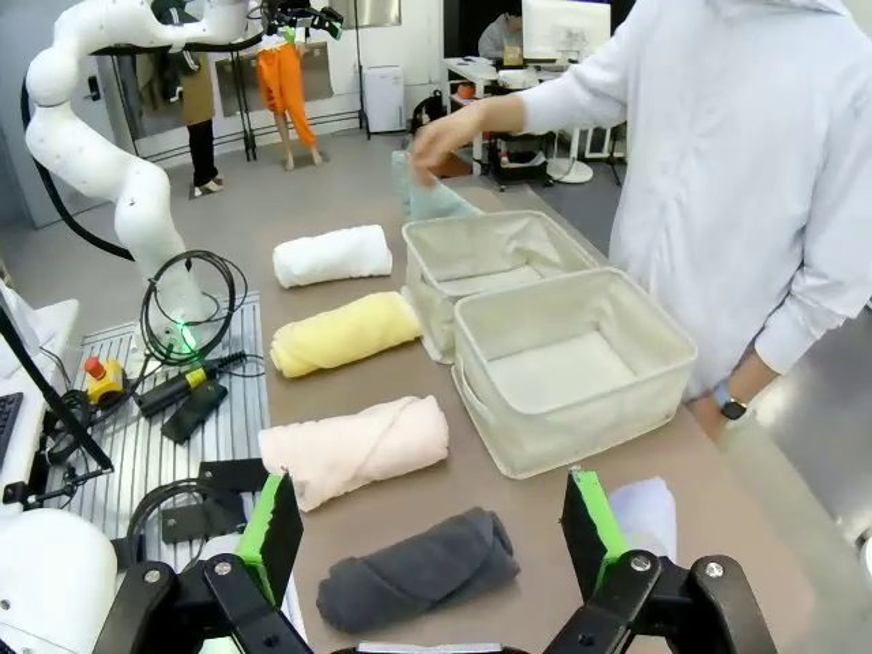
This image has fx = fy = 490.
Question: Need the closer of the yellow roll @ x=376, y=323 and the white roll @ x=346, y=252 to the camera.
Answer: the yellow roll

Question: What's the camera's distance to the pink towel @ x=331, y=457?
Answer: 56.3cm

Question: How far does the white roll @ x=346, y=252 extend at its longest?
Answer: 22.1cm

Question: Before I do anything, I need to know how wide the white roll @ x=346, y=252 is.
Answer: 8.9cm

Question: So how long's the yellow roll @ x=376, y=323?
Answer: 22.8cm

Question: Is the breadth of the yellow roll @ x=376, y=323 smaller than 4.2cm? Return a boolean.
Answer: false

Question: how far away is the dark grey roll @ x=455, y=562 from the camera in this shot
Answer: 46.2cm

